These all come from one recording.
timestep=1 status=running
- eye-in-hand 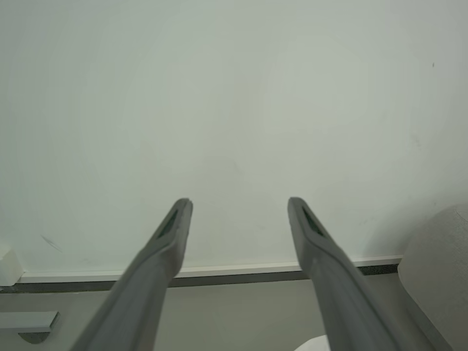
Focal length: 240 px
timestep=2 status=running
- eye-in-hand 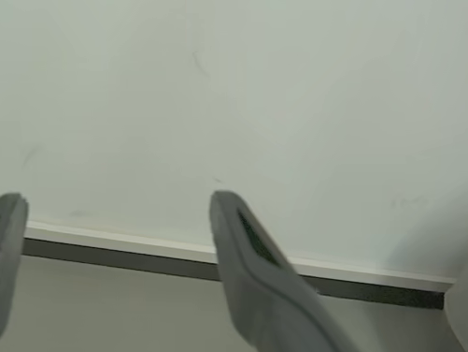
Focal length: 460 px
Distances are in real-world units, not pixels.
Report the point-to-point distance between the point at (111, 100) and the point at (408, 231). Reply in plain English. Roughly 52.6 centimetres.
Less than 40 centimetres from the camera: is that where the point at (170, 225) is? No.
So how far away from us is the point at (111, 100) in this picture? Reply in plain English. Looks like 60.0 centimetres.
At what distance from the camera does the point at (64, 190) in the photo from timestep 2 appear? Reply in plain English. That's 66.6 centimetres.
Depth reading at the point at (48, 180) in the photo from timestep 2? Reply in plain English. Around 65.1 centimetres.
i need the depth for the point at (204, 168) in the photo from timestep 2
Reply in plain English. Close to 69.0 centimetres.
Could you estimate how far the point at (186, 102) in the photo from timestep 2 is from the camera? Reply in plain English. Its depth is about 62.4 centimetres.
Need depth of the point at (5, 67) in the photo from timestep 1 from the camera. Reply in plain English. Roughly 43.0 centimetres from the viewpoint.
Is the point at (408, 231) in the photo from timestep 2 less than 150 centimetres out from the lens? Yes.
